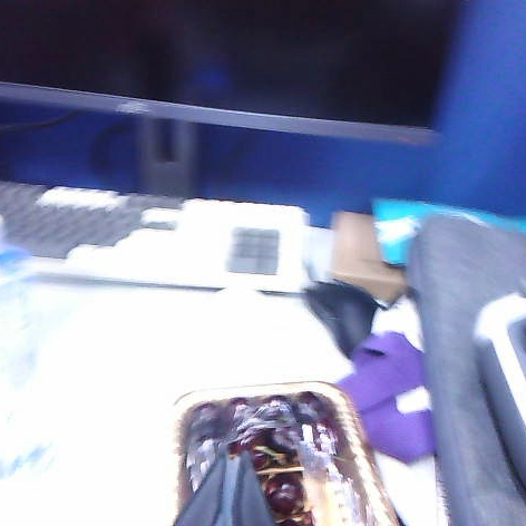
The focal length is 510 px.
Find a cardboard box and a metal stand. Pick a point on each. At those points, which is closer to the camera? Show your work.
Cardboard box: at (358, 264), depth ≈ 57.9 cm
Metal stand: at (167, 142), depth ≈ 66.0 cm
Comparison: 57.9 < 66.0
Answer: cardboard box
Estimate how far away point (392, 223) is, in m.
0.594
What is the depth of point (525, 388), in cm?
29.9
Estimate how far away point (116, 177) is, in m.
0.733
